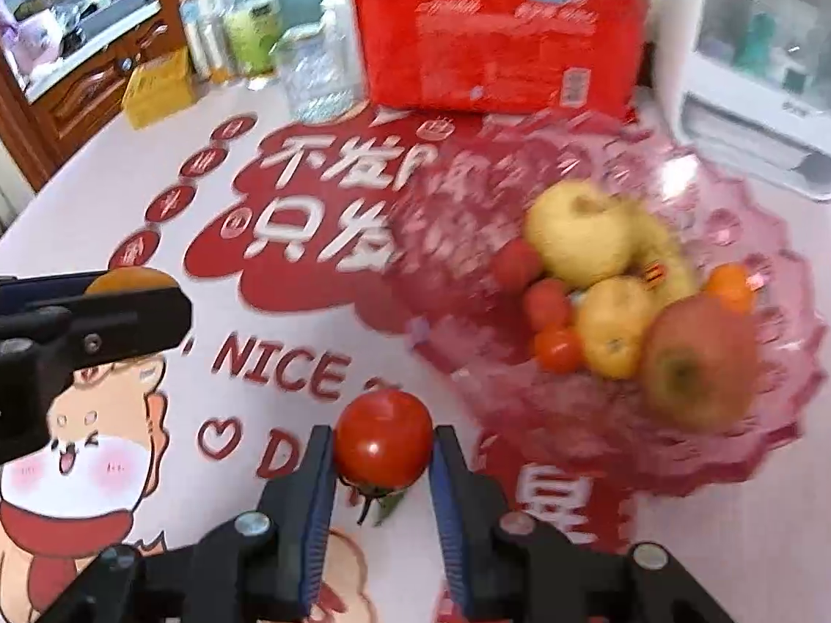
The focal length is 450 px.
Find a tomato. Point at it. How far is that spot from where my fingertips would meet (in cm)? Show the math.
Where the fingertips would meet: at (385, 445), depth ≈ 12.9 cm
Tomato: at (383, 437), depth ≈ 10.7 cm
Ahead = object depth − fingertip depth = 10.7 − 12.9 = -2.2 cm
Right of the fingertips ≈ -0.1 cm
Down from the fingertips ≈ -0.8 cm
Total distance = √(ahead² + right² + down²) = √((-2.2)² + (-0.1)² + (-0.8)²) = 2.3 cm
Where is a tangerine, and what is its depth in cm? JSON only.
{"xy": [731, 286], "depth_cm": 20.3}
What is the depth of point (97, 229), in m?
0.397
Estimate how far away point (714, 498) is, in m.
0.189
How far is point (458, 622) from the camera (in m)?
0.180
